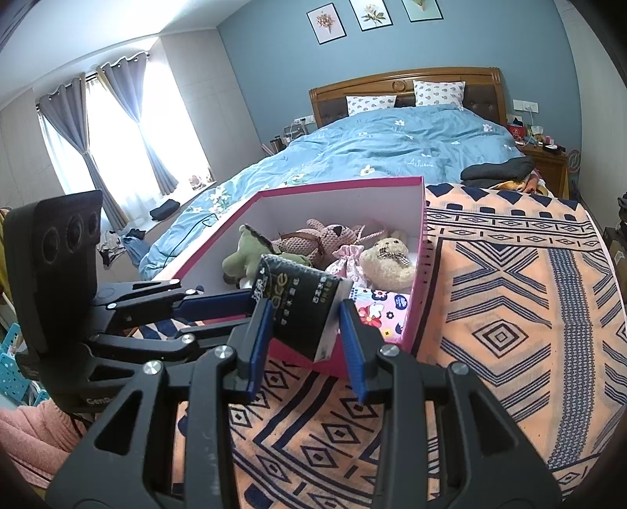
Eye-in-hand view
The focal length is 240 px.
distance from camera to the spot at (137, 220) ... 81.1 inches
front-most of the spot at (352, 347), the spot at (361, 139) ... The spot at (352, 347)
farther item, the spot at (311, 128) vs the spot at (473, 127) ... The spot at (311, 128)
measured distance the spot at (352, 347) to the spot at (361, 139) ... 45.1 inches
